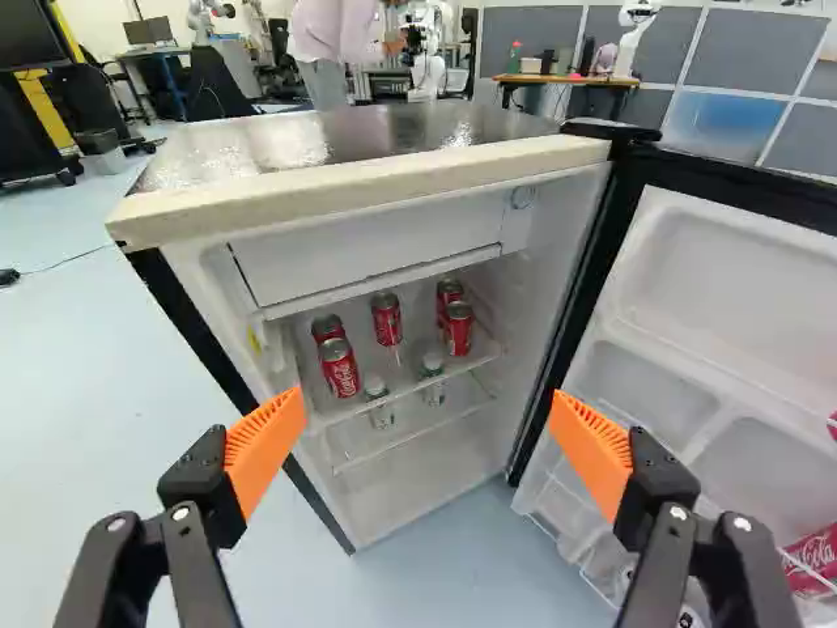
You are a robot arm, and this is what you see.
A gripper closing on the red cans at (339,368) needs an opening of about 0.057 metres.
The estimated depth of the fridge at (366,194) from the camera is 0.248 metres.
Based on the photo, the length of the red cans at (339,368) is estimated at 0.111 metres.
